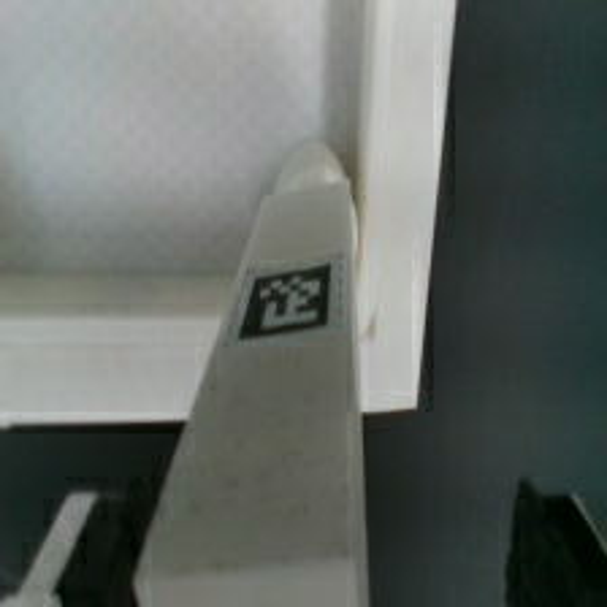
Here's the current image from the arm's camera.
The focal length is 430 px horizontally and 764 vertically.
Prompt: For this image, determine the depth of the surface at (456, 193).
A. 198 mm B. 311 mm C. 125 mm
Response: A

Prompt: Farther one, the surface at (443, 521) or the surface at (9, 329)?
A. the surface at (443, 521) B. the surface at (9, 329)
Response: A

Prompt: What's the distance to the surface at (575, 153) from the camera position?
A. 197 mm B. 90 mm C. 41 mm
Response: A

Prompt: dist the surface at (139, 299) to the surface at (443, 521)?
A. 42 mm B. 109 mm C. 68 mm D. 175 mm
Response: D

